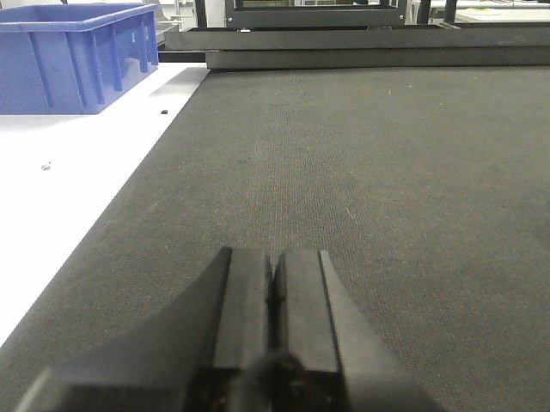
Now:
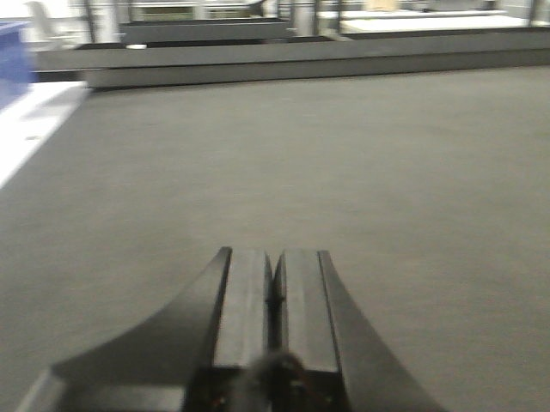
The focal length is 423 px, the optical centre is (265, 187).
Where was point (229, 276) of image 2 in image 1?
on the gripper
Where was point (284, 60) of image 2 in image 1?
[402, 47]
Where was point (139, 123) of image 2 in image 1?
[263, 104]
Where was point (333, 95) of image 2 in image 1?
[464, 85]
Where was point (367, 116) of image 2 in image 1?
[509, 109]
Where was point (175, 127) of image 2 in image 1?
[299, 110]
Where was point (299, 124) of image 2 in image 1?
[431, 113]
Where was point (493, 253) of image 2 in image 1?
out of view
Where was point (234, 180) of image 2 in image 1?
[371, 167]
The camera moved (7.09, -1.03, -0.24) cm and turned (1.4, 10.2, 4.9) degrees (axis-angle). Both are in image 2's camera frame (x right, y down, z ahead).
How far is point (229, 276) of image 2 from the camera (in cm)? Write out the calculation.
In image 1: it moves with the camera, so can't triangulate
Depth: about 10.5 cm
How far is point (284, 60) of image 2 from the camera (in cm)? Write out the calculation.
In image 1: (402, 47)
Lens distortion: small
Without the rotation = (402, 47) rotated by (-1.4, -10.2, -4.9) degrees = (311, 56)
Parallax in x = 311 - 284 = 27 px
Pixels from centre = 311 - 265 = 46 px
Depth = (focal length * move right - pixels from centre * move ahead) / parallax = (423 * 7.09 - 46 * (-0.24)) / 27 = (2999.07 - (-11.04)) / 27 = 3010.11 / 27 = 111.5 cm
